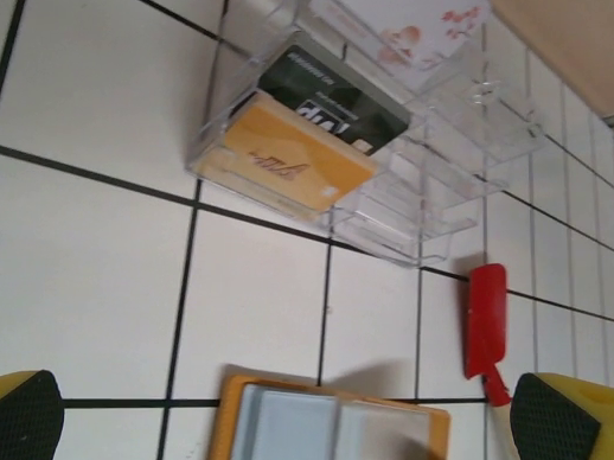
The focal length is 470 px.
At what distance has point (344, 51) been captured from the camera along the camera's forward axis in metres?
0.237

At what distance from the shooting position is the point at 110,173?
0.216 metres

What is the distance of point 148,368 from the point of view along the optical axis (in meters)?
0.219

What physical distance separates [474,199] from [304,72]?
27.6 centimetres

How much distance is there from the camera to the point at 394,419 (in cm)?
31.3

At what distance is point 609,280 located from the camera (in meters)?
0.662

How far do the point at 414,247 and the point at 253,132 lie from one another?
0.625ft

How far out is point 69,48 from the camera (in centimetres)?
20.9

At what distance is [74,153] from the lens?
0.206 meters

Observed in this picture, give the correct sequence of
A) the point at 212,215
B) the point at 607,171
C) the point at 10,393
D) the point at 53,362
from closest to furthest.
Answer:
the point at 10,393
the point at 53,362
the point at 212,215
the point at 607,171

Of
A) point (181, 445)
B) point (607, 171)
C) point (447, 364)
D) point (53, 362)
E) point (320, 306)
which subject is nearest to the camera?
point (53, 362)

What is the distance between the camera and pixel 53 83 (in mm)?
203

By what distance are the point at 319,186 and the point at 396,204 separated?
110 millimetres

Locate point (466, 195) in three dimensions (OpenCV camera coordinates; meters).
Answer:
(0.144, -0.032, 0.432)

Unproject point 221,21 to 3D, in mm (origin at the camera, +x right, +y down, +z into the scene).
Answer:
(-51, -123, 271)

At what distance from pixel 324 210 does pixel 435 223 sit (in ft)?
0.464

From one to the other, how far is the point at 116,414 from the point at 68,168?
11.2 centimetres

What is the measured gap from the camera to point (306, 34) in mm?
206

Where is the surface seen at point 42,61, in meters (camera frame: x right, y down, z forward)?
(-0.118, -0.076, 0.200)

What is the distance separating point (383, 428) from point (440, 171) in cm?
21.4

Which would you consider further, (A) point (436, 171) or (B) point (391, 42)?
(A) point (436, 171)

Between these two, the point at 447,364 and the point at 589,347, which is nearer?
the point at 447,364
